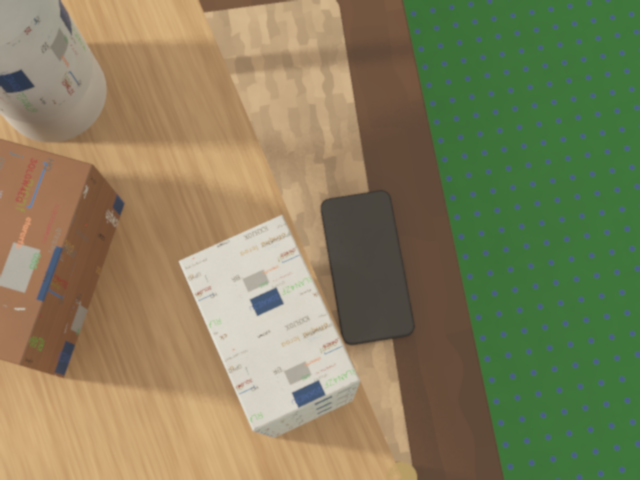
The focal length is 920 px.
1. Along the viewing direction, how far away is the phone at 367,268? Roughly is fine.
96 cm from the camera.
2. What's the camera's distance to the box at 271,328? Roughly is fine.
46 cm.
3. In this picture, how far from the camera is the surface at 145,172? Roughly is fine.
Roughly 65 cm from the viewpoint.
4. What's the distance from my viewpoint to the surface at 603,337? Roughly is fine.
Roughly 164 cm from the viewpoint.
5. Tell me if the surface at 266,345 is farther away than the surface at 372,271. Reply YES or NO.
NO
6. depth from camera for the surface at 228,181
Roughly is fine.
Around 65 cm.
